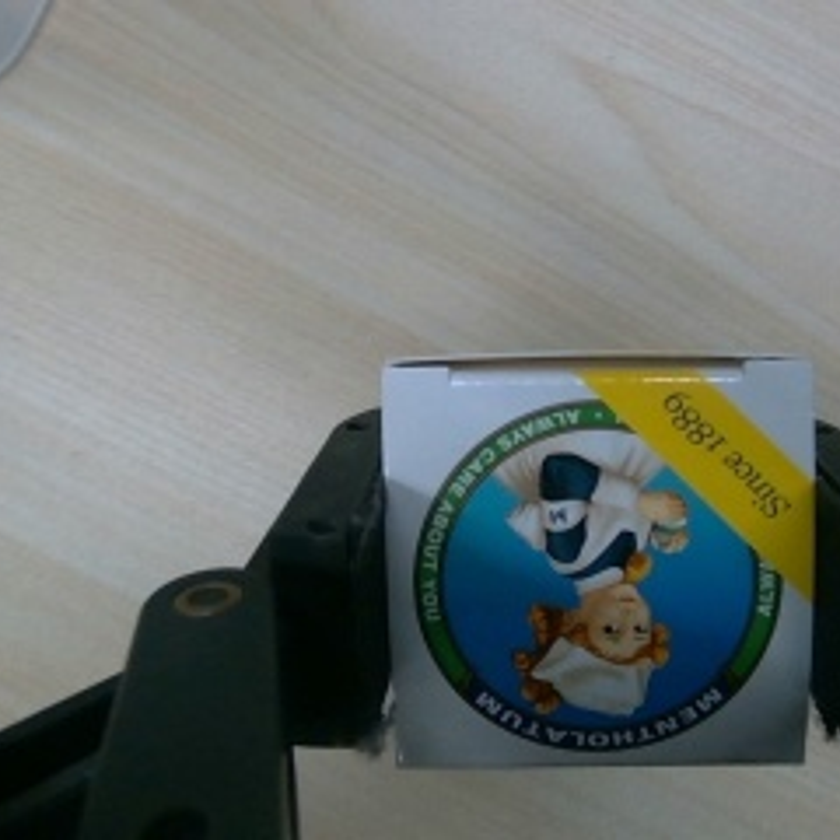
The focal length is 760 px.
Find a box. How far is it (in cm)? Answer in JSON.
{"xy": [596, 481], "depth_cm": 8.0}
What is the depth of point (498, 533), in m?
0.081
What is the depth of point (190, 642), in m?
0.062
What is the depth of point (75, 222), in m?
0.166
